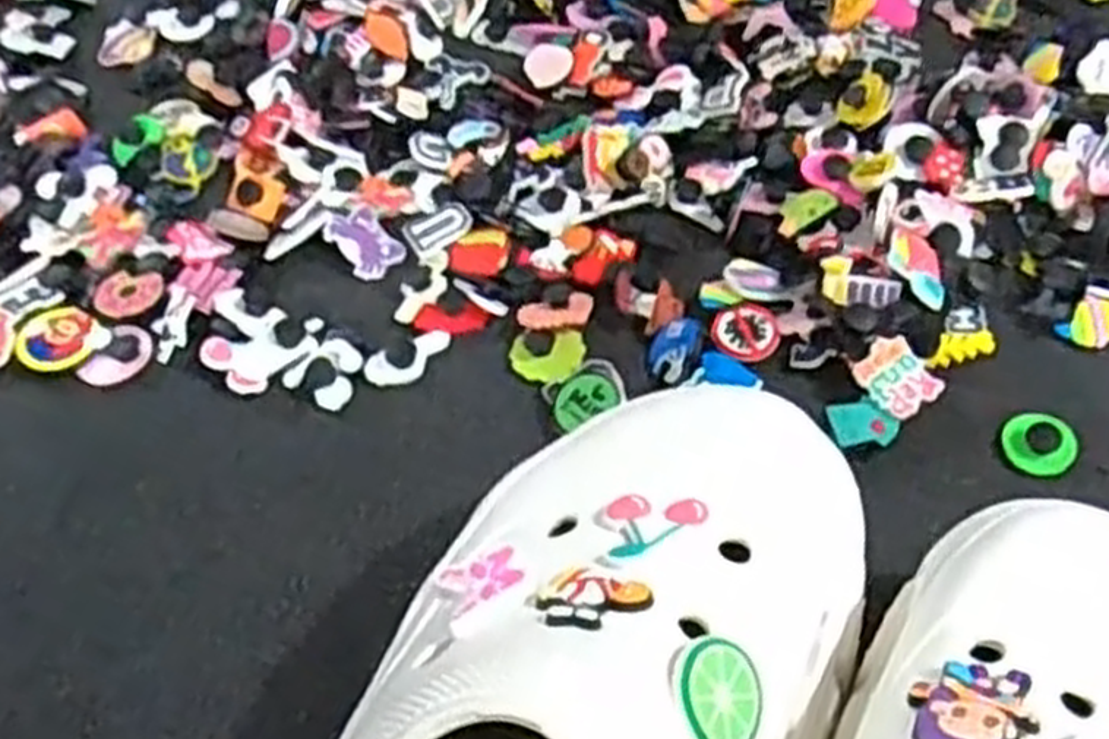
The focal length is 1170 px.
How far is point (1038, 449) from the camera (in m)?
0.389
